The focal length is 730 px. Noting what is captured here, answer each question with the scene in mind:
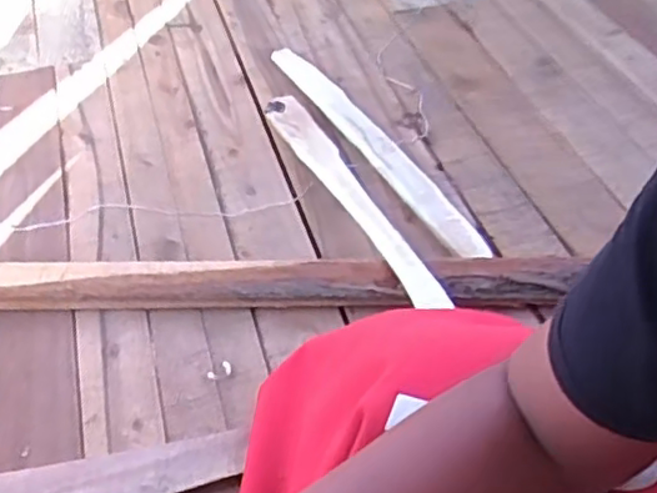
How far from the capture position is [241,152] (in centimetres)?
92.8

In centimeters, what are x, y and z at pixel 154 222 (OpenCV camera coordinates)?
(-20.3, -2.8, 85.6)

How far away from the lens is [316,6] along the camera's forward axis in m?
1.161

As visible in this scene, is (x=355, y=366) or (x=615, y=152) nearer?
(x=355, y=366)

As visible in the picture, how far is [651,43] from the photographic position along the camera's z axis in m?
1.098

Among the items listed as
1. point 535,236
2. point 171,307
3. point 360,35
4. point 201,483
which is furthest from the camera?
point 360,35

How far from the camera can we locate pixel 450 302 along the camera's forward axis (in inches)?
28.21

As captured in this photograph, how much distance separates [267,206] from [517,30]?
0.532 m

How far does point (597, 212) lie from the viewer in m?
0.848

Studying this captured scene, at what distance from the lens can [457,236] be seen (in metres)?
0.801

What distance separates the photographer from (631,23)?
1.140 m

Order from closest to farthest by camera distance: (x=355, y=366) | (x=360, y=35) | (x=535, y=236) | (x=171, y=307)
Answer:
(x=355, y=366) → (x=171, y=307) → (x=535, y=236) → (x=360, y=35)

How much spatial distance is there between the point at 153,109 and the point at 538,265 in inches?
21.85

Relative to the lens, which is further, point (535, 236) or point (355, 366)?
point (535, 236)

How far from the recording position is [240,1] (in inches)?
46.91

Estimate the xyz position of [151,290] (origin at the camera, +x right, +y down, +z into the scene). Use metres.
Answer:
(-0.178, 0.044, 0.741)

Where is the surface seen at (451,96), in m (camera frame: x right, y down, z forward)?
(0.171, -0.208, 1.011)

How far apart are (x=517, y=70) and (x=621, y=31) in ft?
0.661

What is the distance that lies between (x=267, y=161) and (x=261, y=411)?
0.384 meters

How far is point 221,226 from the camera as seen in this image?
840mm

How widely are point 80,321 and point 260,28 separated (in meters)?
0.603

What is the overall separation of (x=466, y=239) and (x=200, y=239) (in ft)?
0.973

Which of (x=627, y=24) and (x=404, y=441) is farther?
(x=627, y=24)
